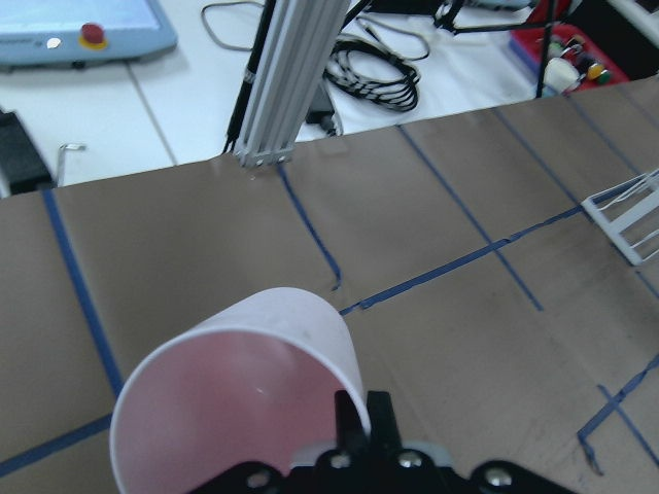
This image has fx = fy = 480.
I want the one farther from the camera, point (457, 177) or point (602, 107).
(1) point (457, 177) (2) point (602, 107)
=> (2)
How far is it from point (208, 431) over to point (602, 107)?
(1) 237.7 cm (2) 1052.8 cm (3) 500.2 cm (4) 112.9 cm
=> (4)
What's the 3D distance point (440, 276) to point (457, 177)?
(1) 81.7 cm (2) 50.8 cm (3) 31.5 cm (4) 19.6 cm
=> (4)
